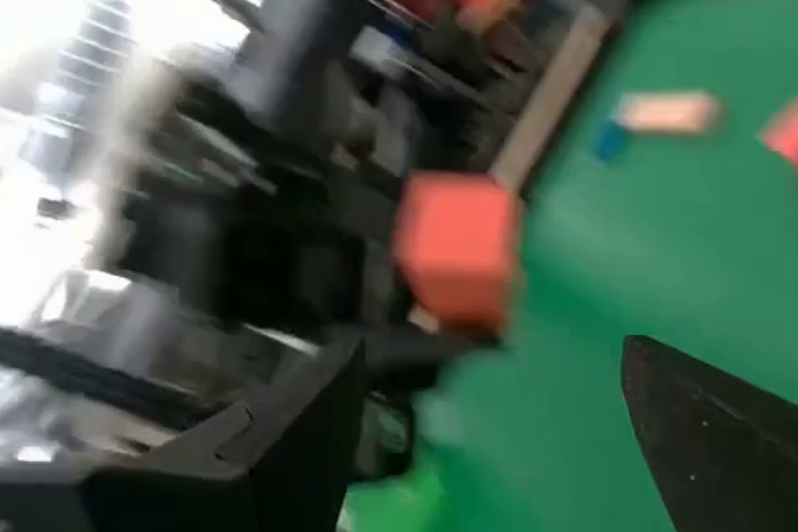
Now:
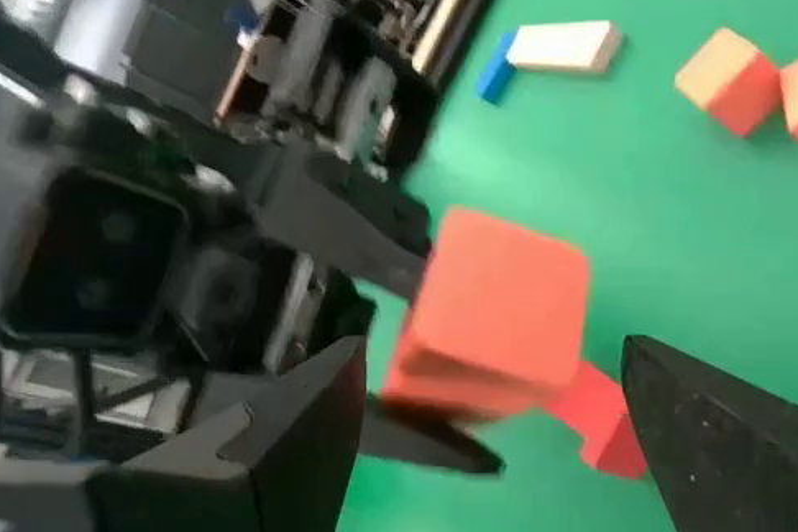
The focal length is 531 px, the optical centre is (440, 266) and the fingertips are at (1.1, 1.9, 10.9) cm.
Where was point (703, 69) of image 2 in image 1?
[787, 130]
